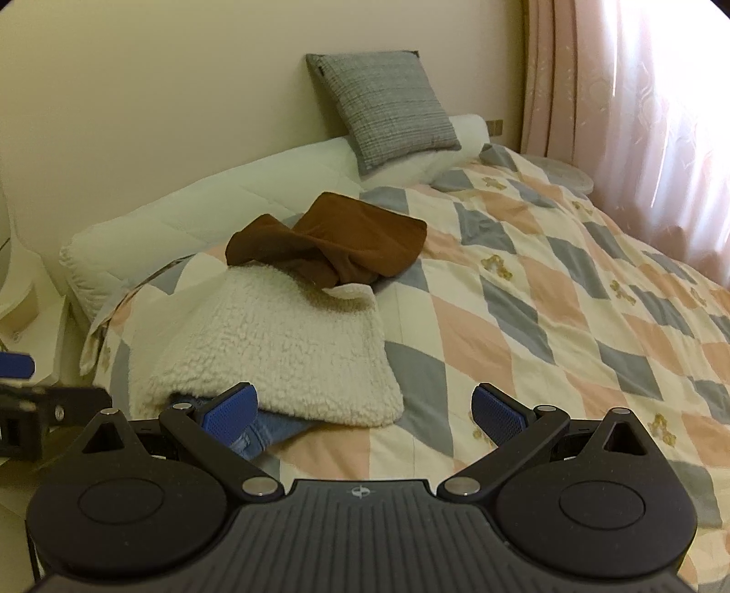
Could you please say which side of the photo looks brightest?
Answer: The upper right
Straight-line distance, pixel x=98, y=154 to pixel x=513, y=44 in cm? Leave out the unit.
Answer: 178.3
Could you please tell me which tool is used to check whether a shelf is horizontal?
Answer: A spirit level
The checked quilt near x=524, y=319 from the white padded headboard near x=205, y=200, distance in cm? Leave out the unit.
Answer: 73.1
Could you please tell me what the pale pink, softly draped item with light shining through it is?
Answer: A curtain
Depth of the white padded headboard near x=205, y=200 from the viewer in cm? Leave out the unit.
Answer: 70.4
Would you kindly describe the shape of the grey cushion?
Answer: It is roughly square with pointed corners.
